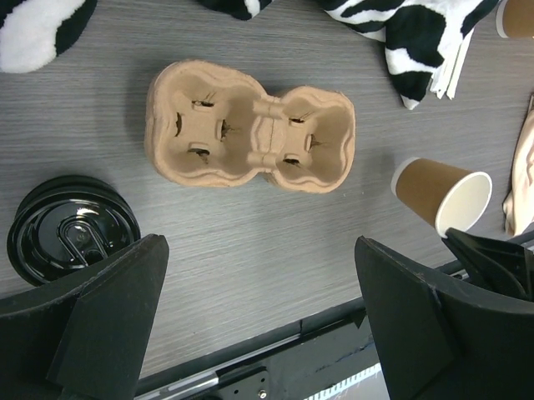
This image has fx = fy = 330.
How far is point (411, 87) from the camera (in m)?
0.444
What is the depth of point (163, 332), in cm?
37.5
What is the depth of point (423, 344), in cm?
8.7
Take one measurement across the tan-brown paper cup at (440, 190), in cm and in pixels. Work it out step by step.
Physical size: about 8.1 cm
Opposite edges: (432, 226), (446, 164)
Apparent size = sqrt((446 - 432)^2 + (226 - 164)^2) = 64 px
